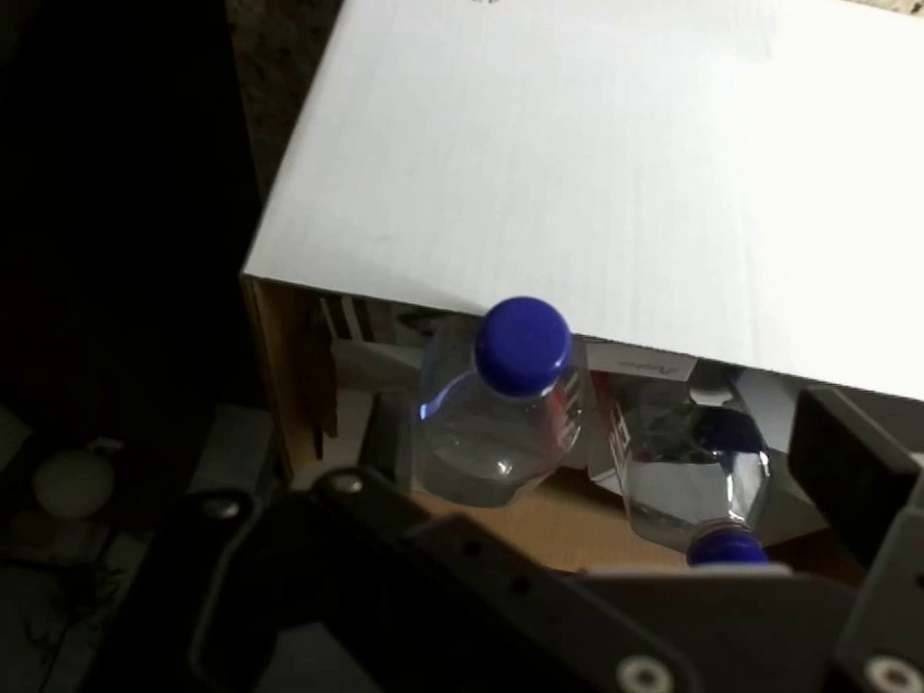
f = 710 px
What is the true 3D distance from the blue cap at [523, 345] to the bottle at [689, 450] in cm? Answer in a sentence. The distance separating the blue cap at [523, 345] and the bottle at [689, 450] is roughly 14.1cm.
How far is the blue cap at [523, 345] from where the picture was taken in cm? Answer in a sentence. As far as I can tell, the blue cap at [523, 345] is 21.6cm from the camera.
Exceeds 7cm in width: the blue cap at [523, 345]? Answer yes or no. no
